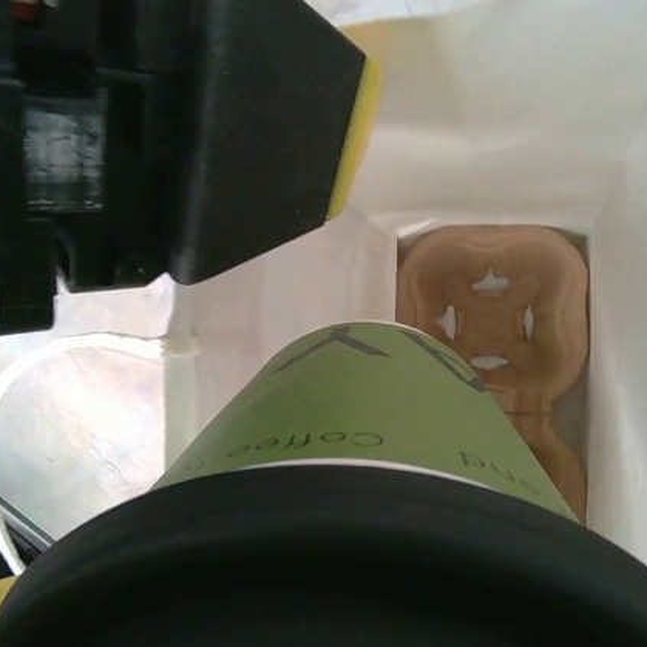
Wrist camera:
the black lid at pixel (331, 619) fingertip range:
1.5in
